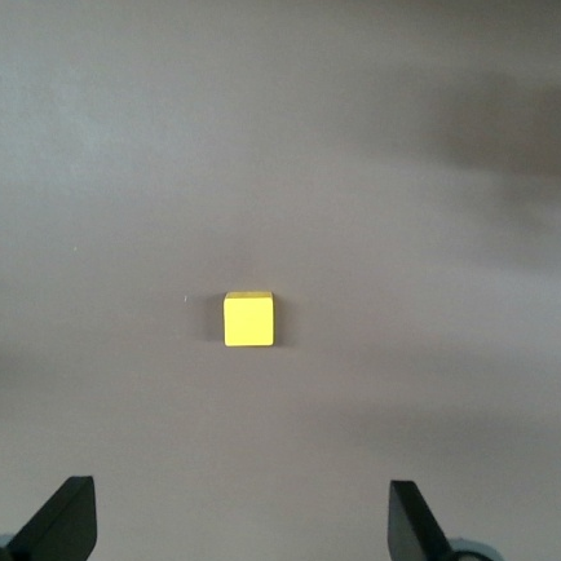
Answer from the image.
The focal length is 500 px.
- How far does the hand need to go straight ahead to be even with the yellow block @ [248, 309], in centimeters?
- Estimated 34.3cm.
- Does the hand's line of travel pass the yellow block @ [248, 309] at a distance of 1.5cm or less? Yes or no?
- no
